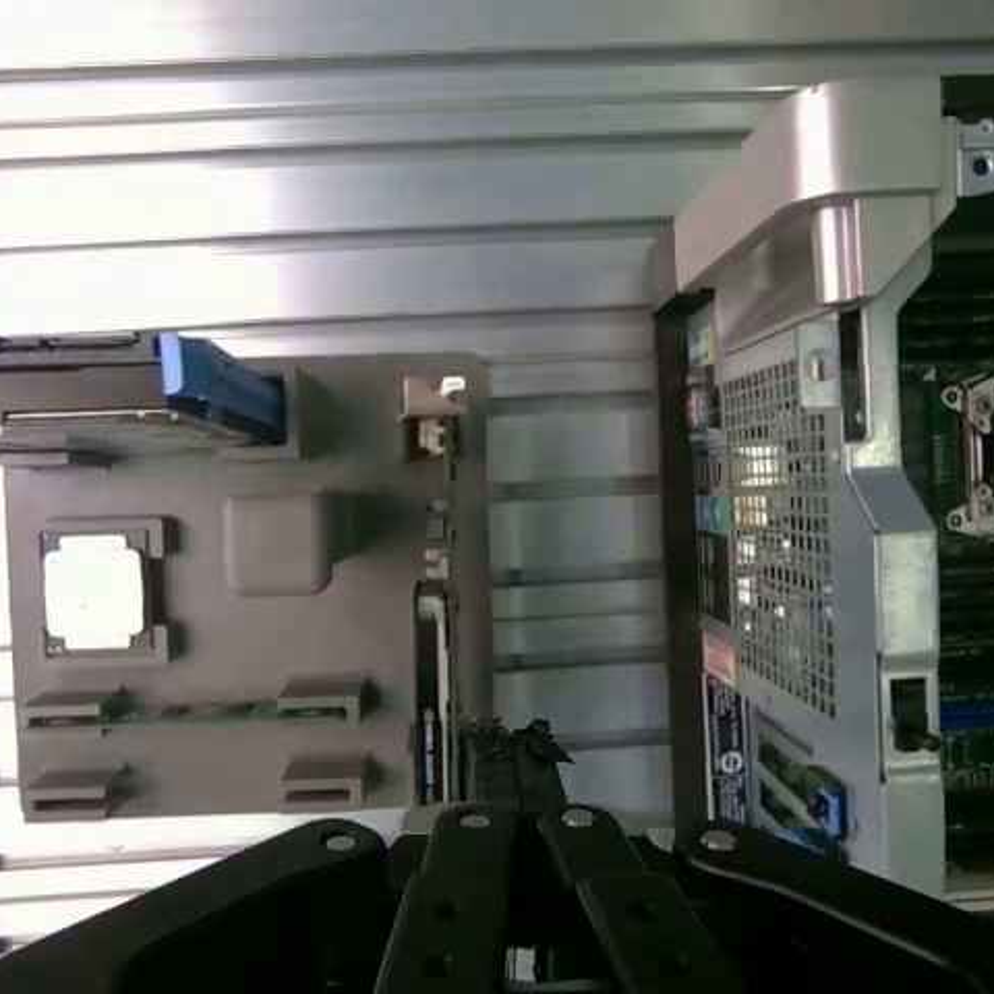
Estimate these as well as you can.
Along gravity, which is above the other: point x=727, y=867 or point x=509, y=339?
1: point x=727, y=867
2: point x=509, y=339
1
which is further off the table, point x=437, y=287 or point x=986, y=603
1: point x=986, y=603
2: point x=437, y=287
1
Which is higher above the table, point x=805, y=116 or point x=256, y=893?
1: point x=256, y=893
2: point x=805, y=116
1
